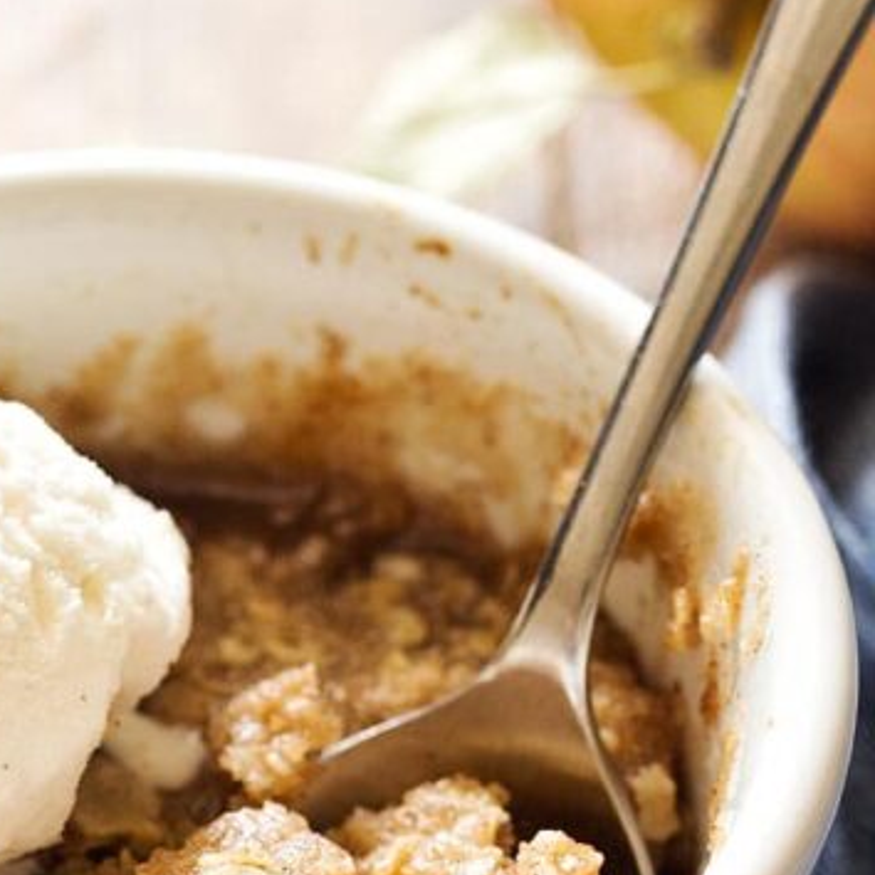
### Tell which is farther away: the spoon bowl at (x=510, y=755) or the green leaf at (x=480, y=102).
The green leaf is the more distant one.

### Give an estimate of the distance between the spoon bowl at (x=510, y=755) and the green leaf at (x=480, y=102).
approx 0.095 metres

